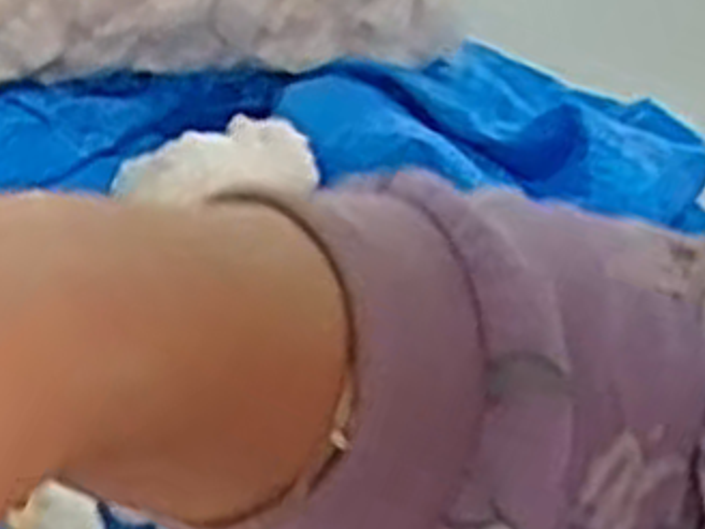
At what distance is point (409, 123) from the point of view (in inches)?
58.99

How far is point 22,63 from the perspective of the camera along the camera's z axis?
1529 millimetres

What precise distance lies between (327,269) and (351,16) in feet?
4.53

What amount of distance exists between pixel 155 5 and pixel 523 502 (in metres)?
1.27

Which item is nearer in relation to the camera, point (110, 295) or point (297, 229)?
point (110, 295)

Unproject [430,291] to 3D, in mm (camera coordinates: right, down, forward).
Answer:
(15, 5, 318)

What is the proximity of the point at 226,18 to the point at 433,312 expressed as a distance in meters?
1.31

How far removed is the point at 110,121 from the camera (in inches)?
61.46

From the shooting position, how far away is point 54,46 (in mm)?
1531

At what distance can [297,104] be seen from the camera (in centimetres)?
153.5

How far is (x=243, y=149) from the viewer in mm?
1412

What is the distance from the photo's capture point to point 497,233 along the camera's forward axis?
0.33m

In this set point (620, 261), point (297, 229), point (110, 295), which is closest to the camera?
point (110, 295)

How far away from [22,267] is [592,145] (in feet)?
4.06

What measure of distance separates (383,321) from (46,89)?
1.28 m

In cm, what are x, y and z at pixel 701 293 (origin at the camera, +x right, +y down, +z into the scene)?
(7.8, 0.6, 37.5)

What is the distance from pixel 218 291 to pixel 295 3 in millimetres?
1373

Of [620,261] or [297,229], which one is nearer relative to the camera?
[297,229]

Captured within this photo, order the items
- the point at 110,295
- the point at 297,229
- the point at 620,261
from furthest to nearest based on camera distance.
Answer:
the point at 620,261
the point at 297,229
the point at 110,295

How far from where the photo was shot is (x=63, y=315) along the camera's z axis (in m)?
0.24

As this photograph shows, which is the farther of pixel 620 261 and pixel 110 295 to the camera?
pixel 620 261

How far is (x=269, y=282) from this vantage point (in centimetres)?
28.6

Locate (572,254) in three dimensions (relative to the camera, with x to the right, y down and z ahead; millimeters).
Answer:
(47, -2, 357)
